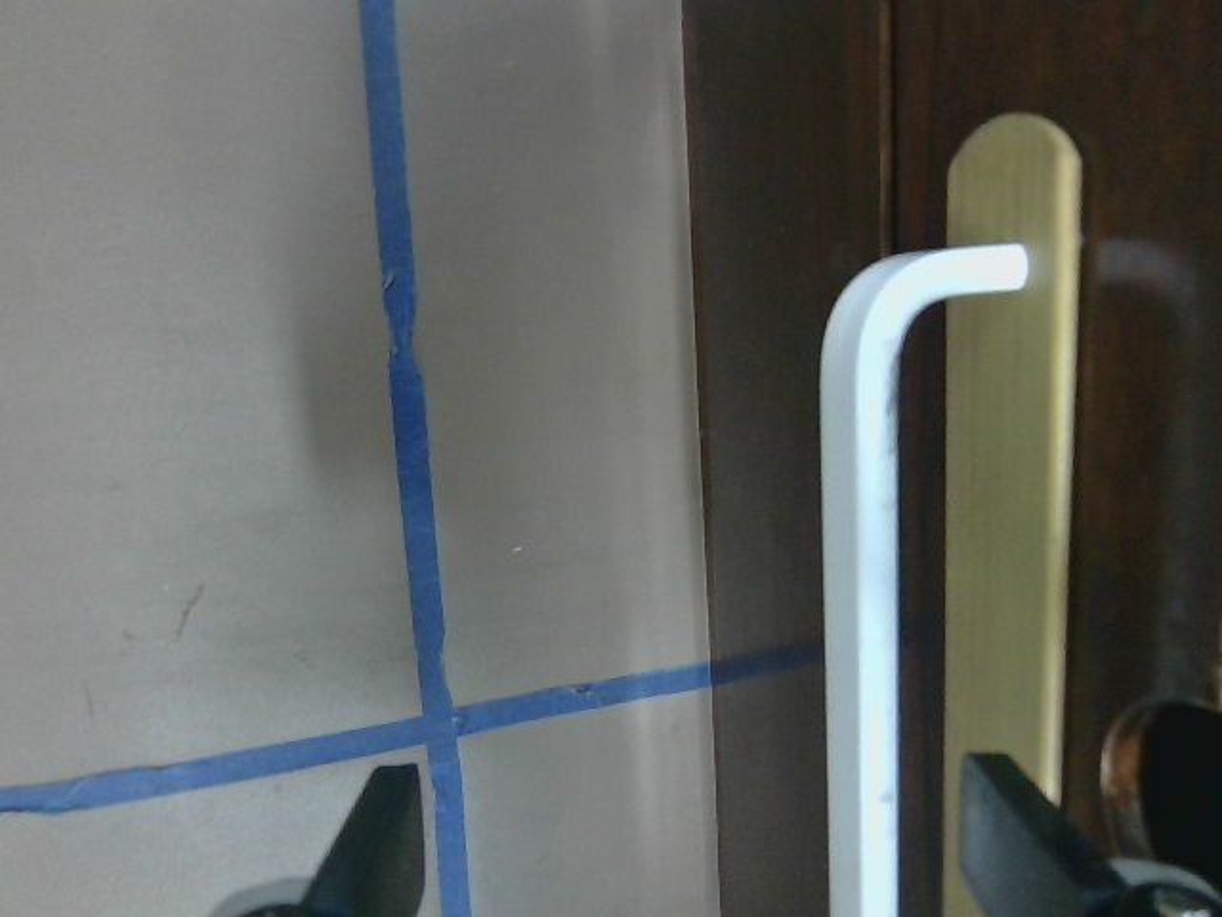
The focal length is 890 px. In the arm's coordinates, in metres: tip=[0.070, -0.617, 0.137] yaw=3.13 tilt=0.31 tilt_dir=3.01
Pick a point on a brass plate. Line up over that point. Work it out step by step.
Brass plate: pixel (1012, 480)
Going straight down, the gripper lands at: (526, 574)
Gap right in the image: about 0.057 m
Gap up in the image: about 0.053 m
Image right, in the arm's axes = (cos(yaw), sin(yaw)) = (cos(3.13), sin(3.13)) = (-1.000, 0.012)
Image up, in the arm's axes = (-sin(yaw), cos(yaw)) = (-0.012, -1.000)
Move = gap right * image right + gap up * image up = 0.057 * (-1.000, 0.012) + 0.053 * (-0.012, -1.000) = (-0.058, -0.052) m
Target = tip + move = (0.070, -0.617) + (-0.058, -0.052) = (0.012, -0.669) m
Distance to move = sqrt((-0.058)^2 + (-0.052)^2) = 0.078 m
Lined up already (within 0.02 m)? 0.078 >= 0.02, so no
